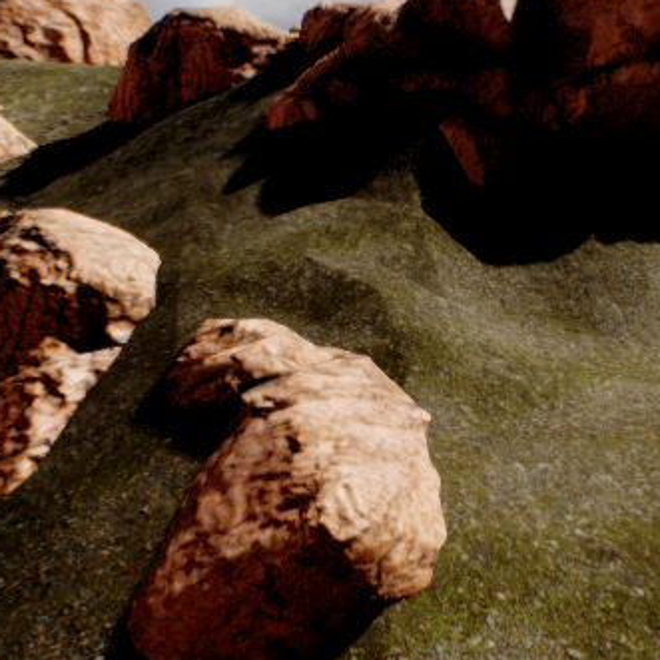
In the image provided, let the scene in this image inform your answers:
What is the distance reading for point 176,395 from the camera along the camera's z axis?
8.52 metres

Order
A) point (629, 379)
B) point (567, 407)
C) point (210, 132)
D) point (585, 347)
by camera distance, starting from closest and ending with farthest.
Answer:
1. point (567, 407)
2. point (629, 379)
3. point (585, 347)
4. point (210, 132)

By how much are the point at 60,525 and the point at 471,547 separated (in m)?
4.50

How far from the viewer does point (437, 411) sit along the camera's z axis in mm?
7730

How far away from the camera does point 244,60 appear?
21.2 m

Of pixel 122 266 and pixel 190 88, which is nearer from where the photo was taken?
pixel 122 266

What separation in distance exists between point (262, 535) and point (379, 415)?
2.08 meters

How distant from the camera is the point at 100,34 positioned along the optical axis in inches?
2086

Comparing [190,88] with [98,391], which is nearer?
[98,391]

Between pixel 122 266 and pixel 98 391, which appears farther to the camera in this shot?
pixel 122 266

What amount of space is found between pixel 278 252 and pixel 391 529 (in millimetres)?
6095

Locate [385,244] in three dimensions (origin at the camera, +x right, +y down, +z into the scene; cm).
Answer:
(97, -137, 1048)

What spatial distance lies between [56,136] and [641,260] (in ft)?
77.1

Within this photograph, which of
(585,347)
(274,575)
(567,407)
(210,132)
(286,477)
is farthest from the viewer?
(210,132)

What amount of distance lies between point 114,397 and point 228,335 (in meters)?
1.72

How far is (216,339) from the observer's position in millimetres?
8764

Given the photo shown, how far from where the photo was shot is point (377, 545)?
533 centimetres

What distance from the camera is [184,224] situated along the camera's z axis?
12.5m

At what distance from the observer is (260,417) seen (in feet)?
23.8

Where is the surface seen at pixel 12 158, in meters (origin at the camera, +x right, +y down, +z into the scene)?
(-10.37, -5.70, 24.45)

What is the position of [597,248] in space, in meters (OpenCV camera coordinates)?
(4.77, -1.46, 10.77)

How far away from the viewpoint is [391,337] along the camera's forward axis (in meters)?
8.50

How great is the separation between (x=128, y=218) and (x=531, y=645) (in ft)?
38.8
